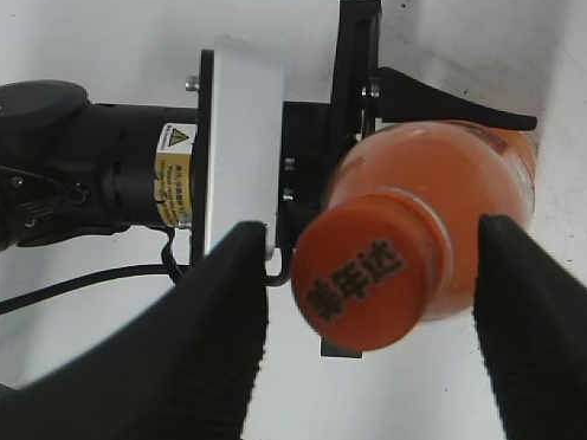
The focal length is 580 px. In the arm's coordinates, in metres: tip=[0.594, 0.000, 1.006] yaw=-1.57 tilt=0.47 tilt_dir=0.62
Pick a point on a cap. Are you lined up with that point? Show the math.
Cap: pixel (361, 277)
Spot straight below the gripper: (372, 265)
Gap right in the picture: about 0.002 m
Gap up in the picture: about 0.001 m
Picture right, in the arm's axes = (cos(yaw), sin(yaw)) = (cos(-1.57), sin(-1.57)) = (0.001, -1.000)
Picture up, in the arm's axes = (-sin(yaw), cos(yaw)) = (1.000, 0.001)
Move = gap right * picture right + gap up * picture up = 0.002 * (0.001, -1.000) + 0.001 * (1.000, 0.001) = (0.001, -0.002) m
Target = tip + move = (0.594, 0.000) + (0.001, -0.002) = (0.595, -0.002) m
Length of the move = sqrt(0.001^2 + (-0.002)^2) = 0.002 m
Lined up (within 0.02 m)? 0.002 < 0.02, so yes
